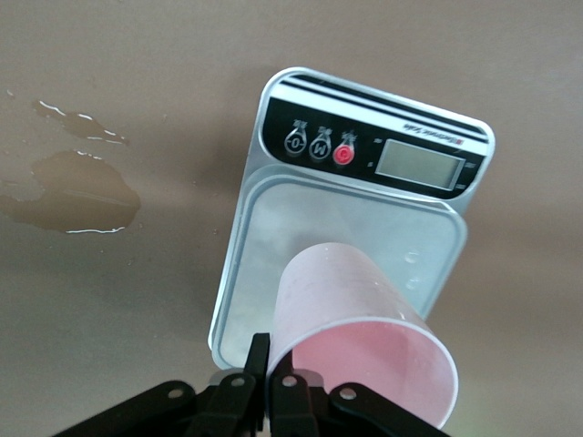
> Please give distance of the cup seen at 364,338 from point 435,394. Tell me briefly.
Roughly 56 mm.
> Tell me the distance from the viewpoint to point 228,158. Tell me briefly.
I'd estimate 215 mm.
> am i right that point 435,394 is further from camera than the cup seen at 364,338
no
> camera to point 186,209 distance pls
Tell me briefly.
I'd estimate 226 mm.
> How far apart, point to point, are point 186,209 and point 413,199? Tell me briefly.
They're about 146 mm apart.
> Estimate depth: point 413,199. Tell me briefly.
About 227 mm from the camera.
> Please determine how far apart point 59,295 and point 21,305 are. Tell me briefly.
Looks like 26 mm.
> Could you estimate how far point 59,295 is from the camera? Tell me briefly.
238 mm, roughly.
